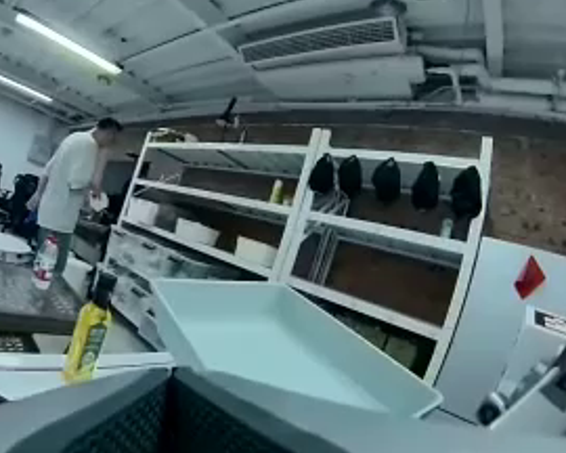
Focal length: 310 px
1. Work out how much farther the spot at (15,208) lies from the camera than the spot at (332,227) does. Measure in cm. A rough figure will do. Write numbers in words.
One hundred twenty-eight centimetres
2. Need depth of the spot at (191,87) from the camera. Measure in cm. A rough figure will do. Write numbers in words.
Three hundred eighty-nine centimetres
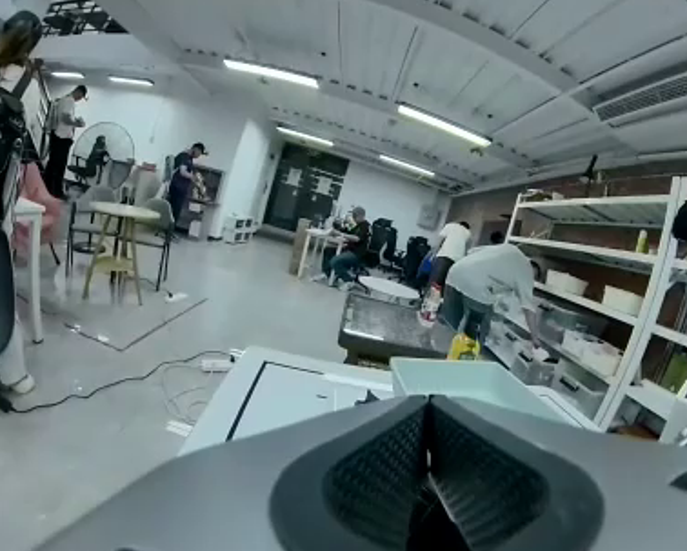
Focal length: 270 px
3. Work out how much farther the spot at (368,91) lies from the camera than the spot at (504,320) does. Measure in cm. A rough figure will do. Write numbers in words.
Eighty-three centimetres
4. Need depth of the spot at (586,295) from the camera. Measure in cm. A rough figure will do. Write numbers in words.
Two hundred six centimetres
